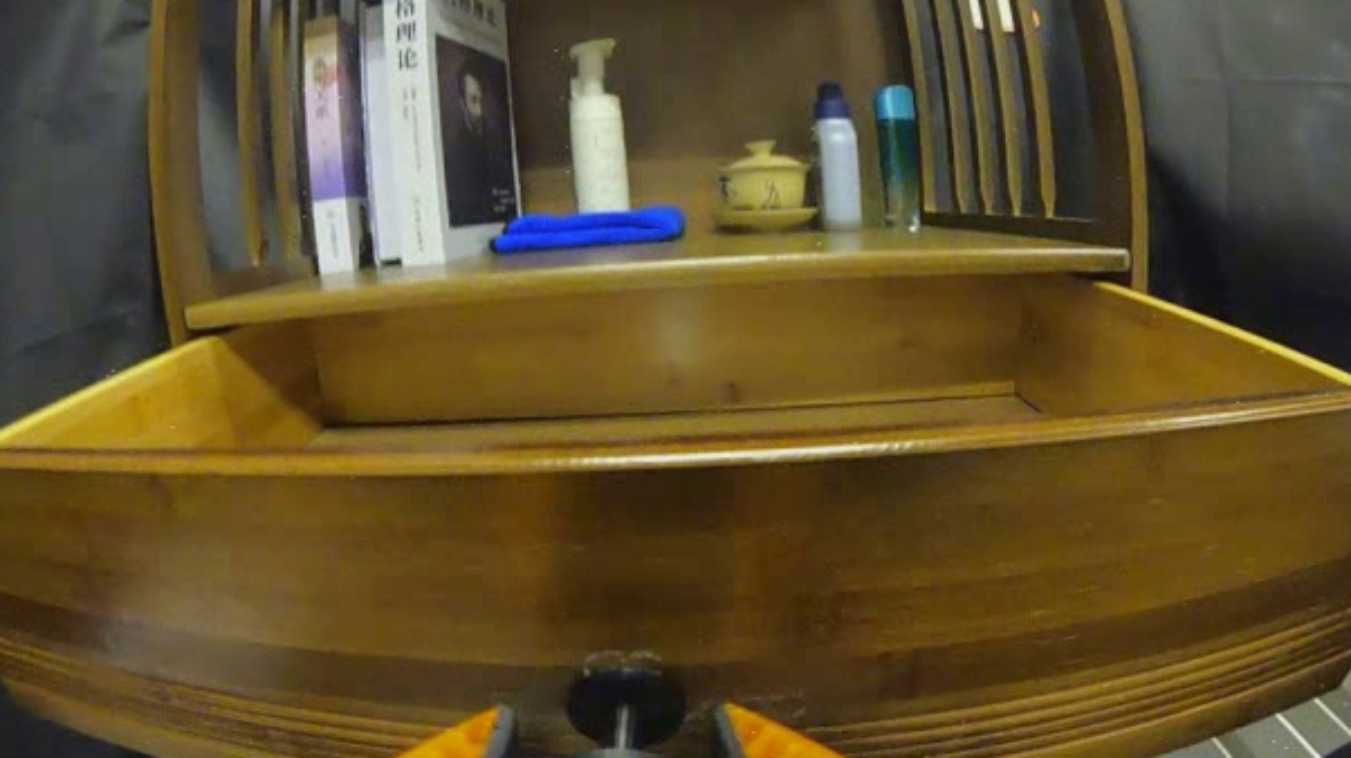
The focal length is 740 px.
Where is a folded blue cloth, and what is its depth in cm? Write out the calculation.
Location: (591, 229)
Opposite edges: (498, 237), (686, 222)
Size in the image = √((686 - 498)² + (237 - 222)²) = 189 px
Real size ≈ 14.4 cm
Depth = focal length × real size / size in the image = 740 × 14.4 / 189 = 56.4 cm
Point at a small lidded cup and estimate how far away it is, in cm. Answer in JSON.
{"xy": [764, 182], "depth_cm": 54.0}
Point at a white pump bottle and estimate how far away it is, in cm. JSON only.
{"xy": [598, 133], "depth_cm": 55.3}
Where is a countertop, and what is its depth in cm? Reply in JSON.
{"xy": [995, 252], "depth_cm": 33.5}
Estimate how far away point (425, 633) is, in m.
0.150
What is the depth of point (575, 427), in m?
0.471
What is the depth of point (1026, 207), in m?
0.446
